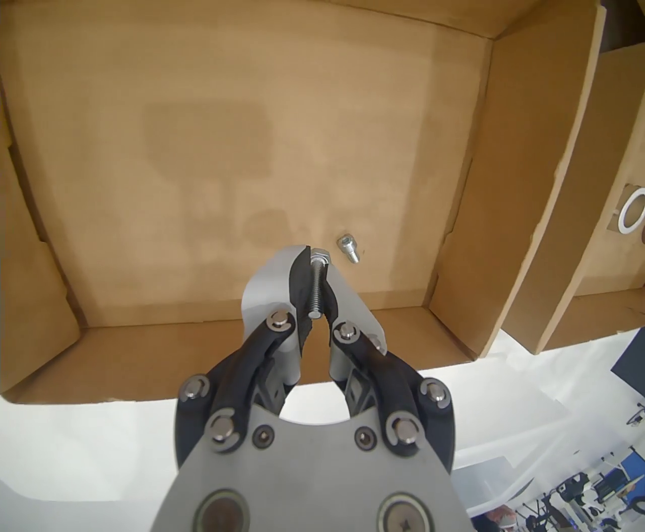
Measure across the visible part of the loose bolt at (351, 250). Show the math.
Actual size: about 2.4 cm
Opposite edges: (342, 235), (358, 262)
Apparent size = sqrt((358 - 342)^2 + (262 - 235)^2) = 31 px
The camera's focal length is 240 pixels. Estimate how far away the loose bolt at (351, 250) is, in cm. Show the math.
Distance = focal length * actual size / apparent size = 240 * 2.4 / 31 = 18.6 cm
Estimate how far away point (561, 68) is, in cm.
10.4
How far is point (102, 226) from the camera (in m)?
0.148
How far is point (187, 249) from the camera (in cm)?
16.5
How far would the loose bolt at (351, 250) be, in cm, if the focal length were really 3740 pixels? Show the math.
Distance = focal length * actual size / apparent size = 3740 * 2.4 / 31 = 289.5 cm
